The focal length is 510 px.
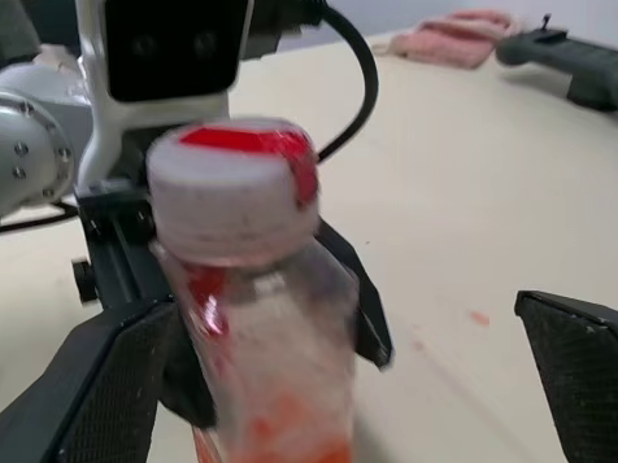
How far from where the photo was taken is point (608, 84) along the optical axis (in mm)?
564

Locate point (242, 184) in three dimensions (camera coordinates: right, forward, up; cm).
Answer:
(-1.4, 10.6, 0.9)

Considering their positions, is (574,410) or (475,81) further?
(475,81)

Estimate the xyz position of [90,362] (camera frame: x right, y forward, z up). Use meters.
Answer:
(-0.030, 0.068, -0.018)

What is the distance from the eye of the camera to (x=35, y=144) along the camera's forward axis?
22.5 centimetres

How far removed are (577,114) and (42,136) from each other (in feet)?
1.908

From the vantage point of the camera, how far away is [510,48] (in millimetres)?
655

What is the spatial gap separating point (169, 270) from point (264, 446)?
5.4cm

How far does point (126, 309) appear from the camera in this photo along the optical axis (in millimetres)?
86

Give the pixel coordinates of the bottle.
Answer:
(265, 378)

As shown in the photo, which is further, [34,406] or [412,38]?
[412,38]

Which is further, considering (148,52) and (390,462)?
(390,462)

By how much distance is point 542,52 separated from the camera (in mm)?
627

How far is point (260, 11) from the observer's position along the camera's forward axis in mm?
167

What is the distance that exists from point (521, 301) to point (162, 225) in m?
0.079

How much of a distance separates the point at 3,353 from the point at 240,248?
290 mm

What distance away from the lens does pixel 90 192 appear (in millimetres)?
178

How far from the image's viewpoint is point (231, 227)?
109 mm
